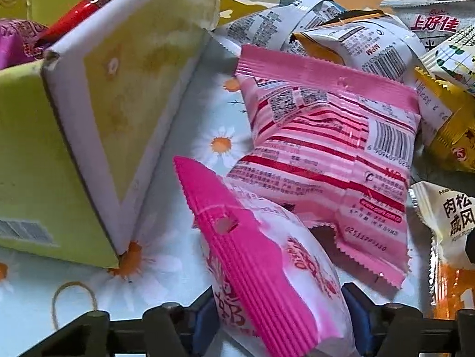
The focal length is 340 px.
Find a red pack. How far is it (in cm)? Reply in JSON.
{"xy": [83, 11], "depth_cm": 19.1}
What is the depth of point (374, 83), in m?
0.183
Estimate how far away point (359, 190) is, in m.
0.150
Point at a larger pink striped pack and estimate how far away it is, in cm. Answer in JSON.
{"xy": [330, 157], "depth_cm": 14.9}
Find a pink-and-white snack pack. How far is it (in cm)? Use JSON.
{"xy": [270, 277], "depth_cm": 10.6}
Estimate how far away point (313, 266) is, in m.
0.114
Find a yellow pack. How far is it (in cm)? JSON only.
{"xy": [463, 134], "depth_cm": 18.5}
